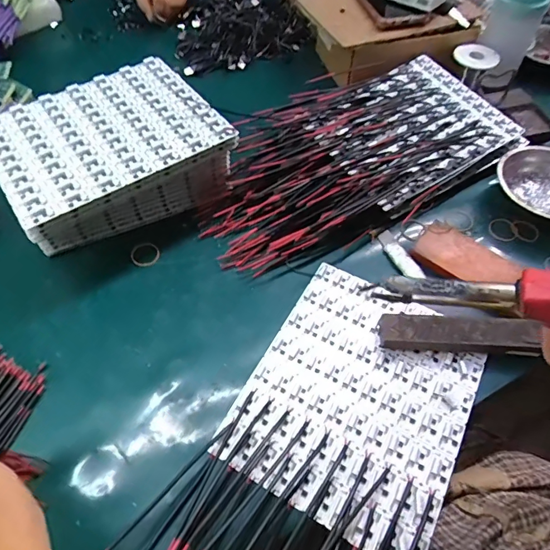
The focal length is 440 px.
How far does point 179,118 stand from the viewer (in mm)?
502

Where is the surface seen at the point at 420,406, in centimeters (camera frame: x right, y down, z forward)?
(13.9, 12.6, 42.5)

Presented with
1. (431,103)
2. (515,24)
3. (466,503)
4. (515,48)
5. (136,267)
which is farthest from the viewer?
(515,48)

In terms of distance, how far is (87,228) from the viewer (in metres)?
0.52

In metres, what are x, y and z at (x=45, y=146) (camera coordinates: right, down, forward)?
(-0.252, -0.141, 0.473)

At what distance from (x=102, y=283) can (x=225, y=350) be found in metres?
0.17

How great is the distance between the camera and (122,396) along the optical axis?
1.396 feet

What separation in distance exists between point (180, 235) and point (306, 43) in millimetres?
461

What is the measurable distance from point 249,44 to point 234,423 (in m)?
0.65

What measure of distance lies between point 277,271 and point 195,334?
122 mm

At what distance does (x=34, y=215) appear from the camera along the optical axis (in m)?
0.42

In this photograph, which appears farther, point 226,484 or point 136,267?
point 136,267

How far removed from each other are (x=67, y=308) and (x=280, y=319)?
23.6 cm

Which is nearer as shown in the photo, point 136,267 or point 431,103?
point 136,267

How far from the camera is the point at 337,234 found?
55.6cm

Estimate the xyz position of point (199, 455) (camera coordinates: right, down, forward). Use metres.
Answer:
(-0.068, 0.162, 0.393)

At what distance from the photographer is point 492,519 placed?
1.280 feet

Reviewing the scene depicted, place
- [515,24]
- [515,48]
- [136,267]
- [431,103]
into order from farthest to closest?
[515,48] → [515,24] → [431,103] → [136,267]

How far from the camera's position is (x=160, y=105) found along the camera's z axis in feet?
1.69

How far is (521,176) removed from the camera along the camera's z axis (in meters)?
0.59

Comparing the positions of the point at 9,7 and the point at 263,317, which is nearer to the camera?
the point at 263,317

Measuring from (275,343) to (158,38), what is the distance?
0.64 metres

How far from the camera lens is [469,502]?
1.433 feet
